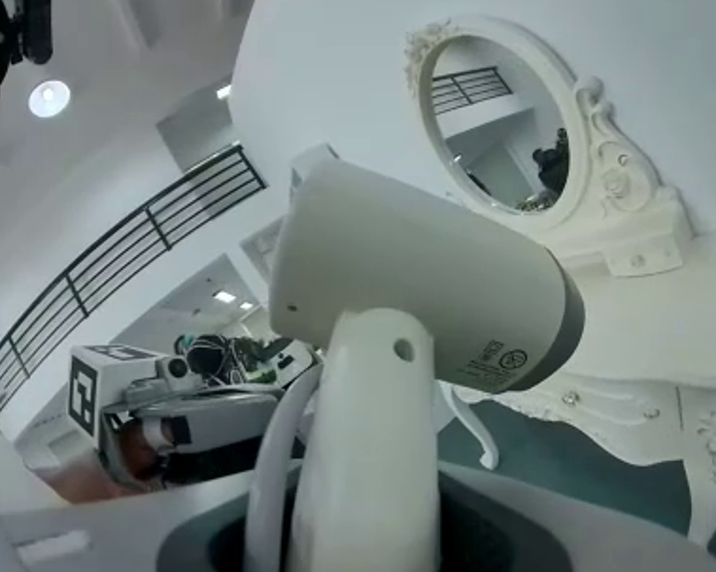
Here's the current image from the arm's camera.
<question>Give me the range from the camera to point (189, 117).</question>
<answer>384.0cm</answer>
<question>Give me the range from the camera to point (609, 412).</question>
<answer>37.9cm</answer>
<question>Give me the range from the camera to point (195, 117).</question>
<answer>385.8cm</answer>
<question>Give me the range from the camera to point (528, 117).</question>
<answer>66.9cm</answer>
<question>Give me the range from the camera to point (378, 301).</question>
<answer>10.3cm</answer>
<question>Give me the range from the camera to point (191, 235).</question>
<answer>365.5cm</answer>
